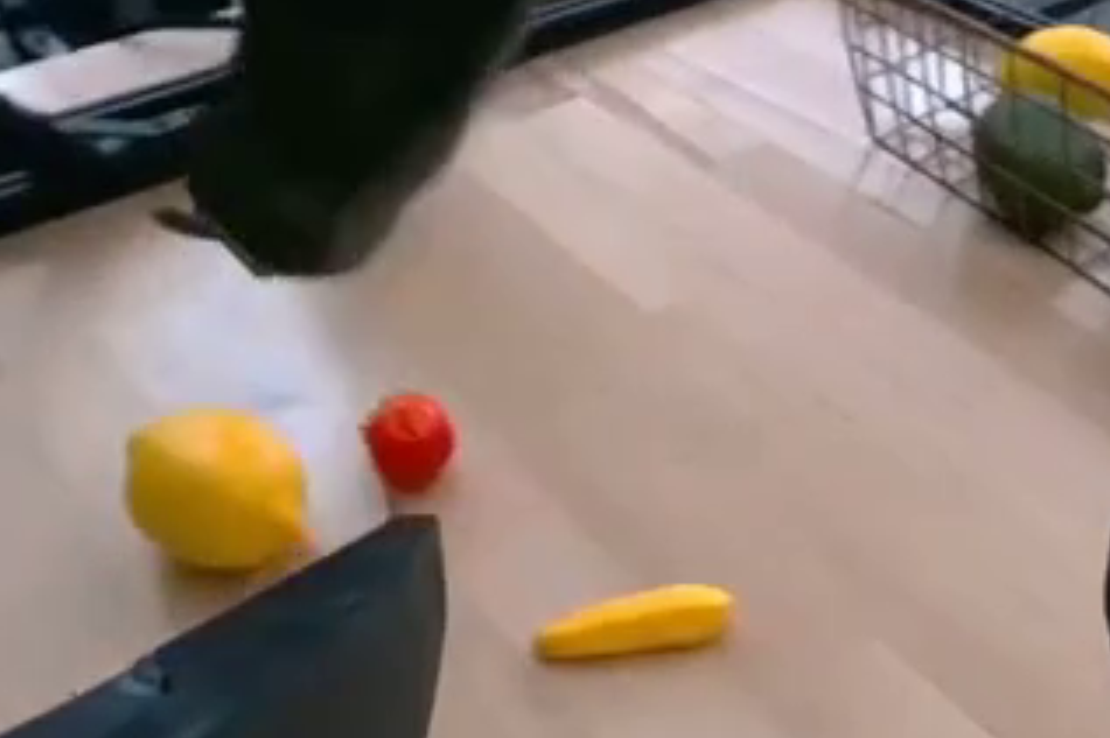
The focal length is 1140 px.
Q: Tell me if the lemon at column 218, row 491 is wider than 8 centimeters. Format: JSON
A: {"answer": false}
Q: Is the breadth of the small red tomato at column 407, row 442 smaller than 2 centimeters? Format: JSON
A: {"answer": false}
